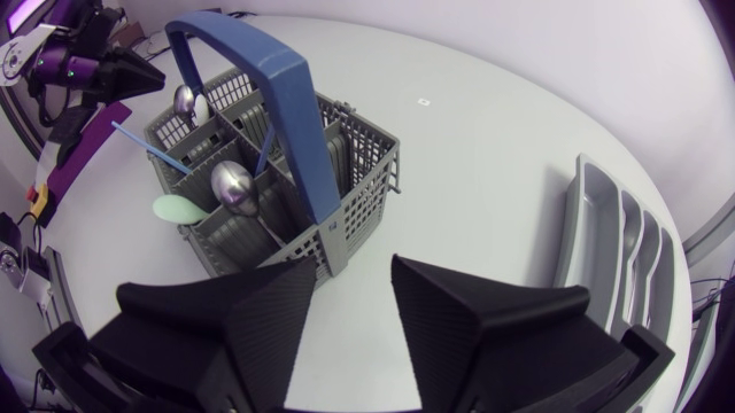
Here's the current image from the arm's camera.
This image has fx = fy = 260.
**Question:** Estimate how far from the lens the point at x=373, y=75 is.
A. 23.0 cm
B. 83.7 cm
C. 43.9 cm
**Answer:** C. 43.9 cm

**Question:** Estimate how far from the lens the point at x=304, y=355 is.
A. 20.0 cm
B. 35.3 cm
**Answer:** A. 20.0 cm

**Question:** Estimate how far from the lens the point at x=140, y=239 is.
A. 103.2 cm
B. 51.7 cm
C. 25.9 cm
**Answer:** C. 25.9 cm

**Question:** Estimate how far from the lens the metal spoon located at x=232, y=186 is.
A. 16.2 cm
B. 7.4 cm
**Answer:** A. 16.2 cm

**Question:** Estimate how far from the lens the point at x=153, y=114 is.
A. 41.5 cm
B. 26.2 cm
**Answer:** A. 41.5 cm

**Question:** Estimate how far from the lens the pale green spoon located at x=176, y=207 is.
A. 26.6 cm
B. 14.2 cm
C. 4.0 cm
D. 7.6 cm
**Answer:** B. 14.2 cm

